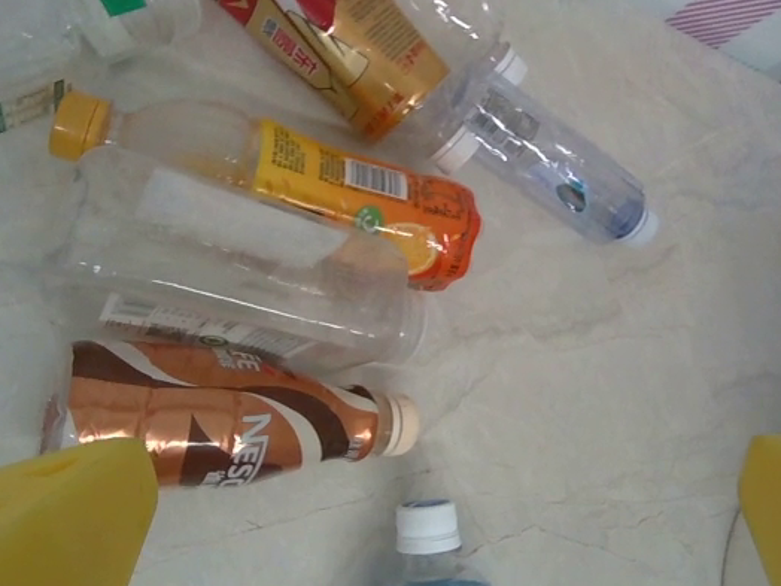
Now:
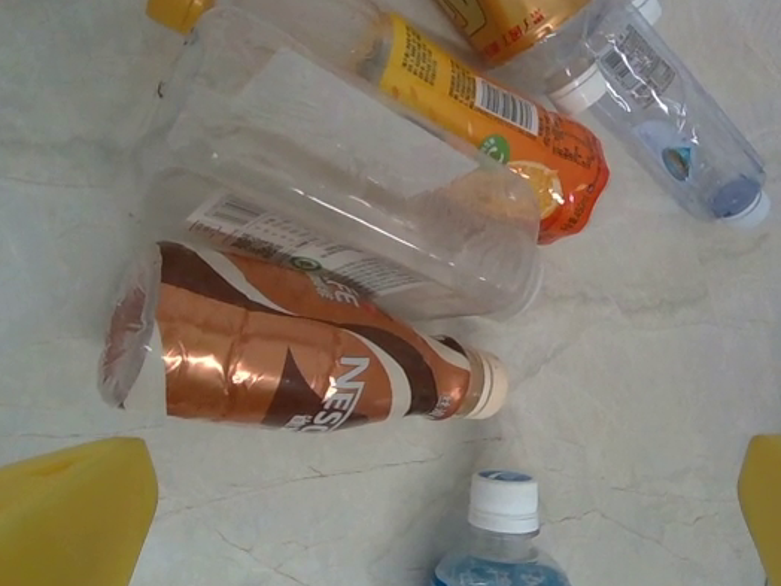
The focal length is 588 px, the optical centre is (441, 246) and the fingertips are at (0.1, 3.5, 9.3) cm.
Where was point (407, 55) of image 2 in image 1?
[276, 153]
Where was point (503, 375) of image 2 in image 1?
[413, 412]
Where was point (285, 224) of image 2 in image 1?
[178, 311]
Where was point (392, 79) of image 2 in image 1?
[265, 175]
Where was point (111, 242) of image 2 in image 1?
[40, 347]
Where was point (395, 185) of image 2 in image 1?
[267, 267]
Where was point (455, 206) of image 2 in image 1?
[325, 275]
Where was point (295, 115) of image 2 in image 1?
[171, 224]
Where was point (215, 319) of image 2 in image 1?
[121, 400]
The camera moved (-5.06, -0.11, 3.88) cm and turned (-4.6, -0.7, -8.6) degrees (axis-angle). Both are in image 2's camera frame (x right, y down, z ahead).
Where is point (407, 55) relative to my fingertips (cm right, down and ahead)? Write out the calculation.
In image 1: (276, 153)
Lens distortion: small
Corrected for the turn = (276, 153) rotated by (4.6, 0.7, 8.6) degrees = (300, 81)
Parallax in x = 300 - 407 = -107 px
Pixels from centre = 300 - 441 = -141 px
Depth = (focal length * move right - pixels from centre * move ahead) / parallax = (588 * (-5.06) - (-141) * 3.88) / (-107) = (-2975.28 - (-547.08)) / (-107) = -2428.2 / (-107) = 22.7 cm
Right of the camera = (x - centre x) * depth / focal length = (407 - 441) * 22.7 / 588 = -1.3 cm
Down from the camera = (y - centre y) * depth / focal length = (55 - 246) * 22.7 / 588 = -7.4 cm
Offset = (right, down, depth) - fingertips = (-1.3, -7.4, 22.7) - (0.1, 3.5, 9.3) = (-1.4, -10.9, 13.4) cm
Would the fingertips close on that exact spot? no
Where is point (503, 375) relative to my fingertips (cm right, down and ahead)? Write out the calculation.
In image 1: (413, 412)
Lens distortion: small
Corrected for the turn = (413, 412) rotated by (4.6, 0.7, 8.6) degrees = (400, 357)
Parallax in x = 400 - 503 = -103 px
Pixels from centre = 400 - 441 = -41 px
Depth = (focal length * move right - pixels from centre * move ahead) / parallax = (588 * (-5.06) - (-41) * 3.88) / (-103) = (-2975.28 - (-159.08)) / (-103) = -2816.2 / (-103) = 27.3 cm
Right of the camera = (x - centre x) * depth / focal length = (503 - 441) * 27.3 / 588 = 2.9 cm
Down from the camera = (y - centre y) * depth / focal length = (375 - 246) * 27.3 / 588 = 6.0 cm
Offset = (right, down, depth) - fingertips = (2.9, 6.0, 27.3) - (0.1, 3.5, 9.3) = (2.8, 2.5, 18.0) cm
Would the fingertips close on that exact spot? no
